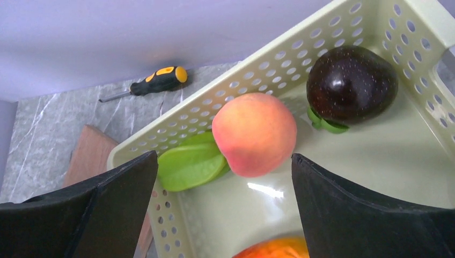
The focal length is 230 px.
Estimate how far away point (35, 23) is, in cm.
25.0
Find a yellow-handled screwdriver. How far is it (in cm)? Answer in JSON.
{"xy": [169, 76], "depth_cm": 30.1}
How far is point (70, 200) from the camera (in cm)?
7.2
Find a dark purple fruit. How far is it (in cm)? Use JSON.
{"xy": [353, 79], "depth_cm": 16.6}
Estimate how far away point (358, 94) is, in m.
0.17
